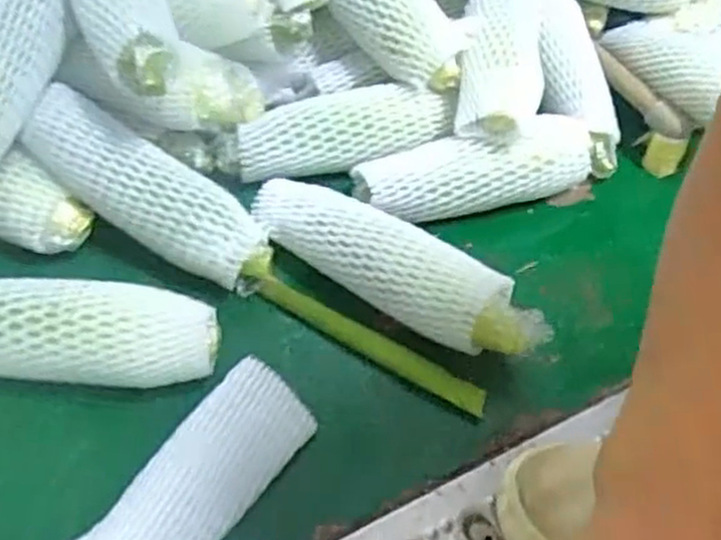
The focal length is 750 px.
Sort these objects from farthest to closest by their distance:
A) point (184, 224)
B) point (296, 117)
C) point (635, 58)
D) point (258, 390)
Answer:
point (635, 58), point (296, 117), point (184, 224), point (258, 390)

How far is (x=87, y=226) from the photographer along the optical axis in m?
0.60

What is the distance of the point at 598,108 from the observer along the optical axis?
710mm

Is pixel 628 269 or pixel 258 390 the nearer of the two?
pixel 258 390

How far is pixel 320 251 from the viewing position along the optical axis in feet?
1.93

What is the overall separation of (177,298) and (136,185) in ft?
0.32

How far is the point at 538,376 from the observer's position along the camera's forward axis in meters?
0.57

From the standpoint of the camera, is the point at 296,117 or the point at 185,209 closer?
the point at 185,209

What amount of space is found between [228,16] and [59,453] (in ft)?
1.22

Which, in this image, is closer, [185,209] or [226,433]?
[226,433]

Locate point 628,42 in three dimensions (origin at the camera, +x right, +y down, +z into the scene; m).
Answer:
(0.283, -0.241, 0.799)

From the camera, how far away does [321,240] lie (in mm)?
583

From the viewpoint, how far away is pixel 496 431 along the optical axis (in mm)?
539

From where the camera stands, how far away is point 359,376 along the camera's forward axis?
1.854ft

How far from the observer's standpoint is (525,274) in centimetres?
62.3

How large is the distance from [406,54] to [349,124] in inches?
3.05

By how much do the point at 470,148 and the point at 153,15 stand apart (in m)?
0.27

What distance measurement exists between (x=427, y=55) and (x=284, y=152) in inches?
5.82

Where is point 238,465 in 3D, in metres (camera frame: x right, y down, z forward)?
(-0.080, 0.128, 0.493)

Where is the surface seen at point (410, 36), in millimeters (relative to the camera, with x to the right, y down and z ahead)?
(43, -200, 649)

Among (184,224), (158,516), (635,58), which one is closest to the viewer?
(158,516)

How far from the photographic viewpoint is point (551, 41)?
0.74m

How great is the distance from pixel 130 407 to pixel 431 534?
0.22 m
